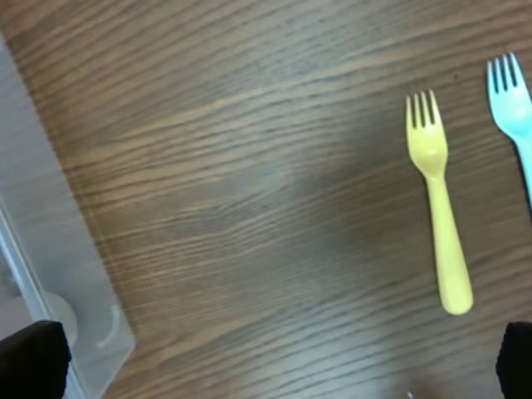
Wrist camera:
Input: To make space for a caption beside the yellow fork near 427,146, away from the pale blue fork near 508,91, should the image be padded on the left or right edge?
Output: left
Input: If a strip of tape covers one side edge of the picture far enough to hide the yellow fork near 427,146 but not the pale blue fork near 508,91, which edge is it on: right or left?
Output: left
